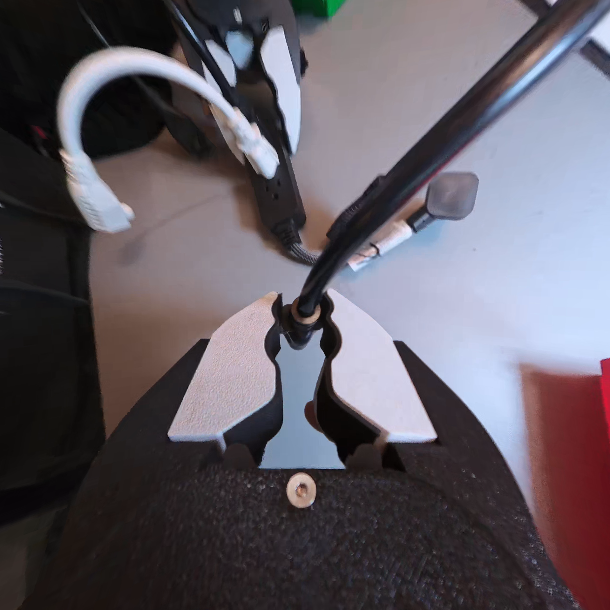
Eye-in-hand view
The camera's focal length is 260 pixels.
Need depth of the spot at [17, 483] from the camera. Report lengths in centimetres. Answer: Roughly 25.7cm
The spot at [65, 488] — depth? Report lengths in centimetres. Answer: Roughly 30.2cm
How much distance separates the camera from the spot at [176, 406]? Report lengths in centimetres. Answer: Roughly 6.8cm
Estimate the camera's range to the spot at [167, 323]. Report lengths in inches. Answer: Roughly 10.2in
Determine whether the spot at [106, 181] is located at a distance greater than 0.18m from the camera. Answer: Yes
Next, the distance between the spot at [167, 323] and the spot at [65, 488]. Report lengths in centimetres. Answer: Roughly 24.7cm
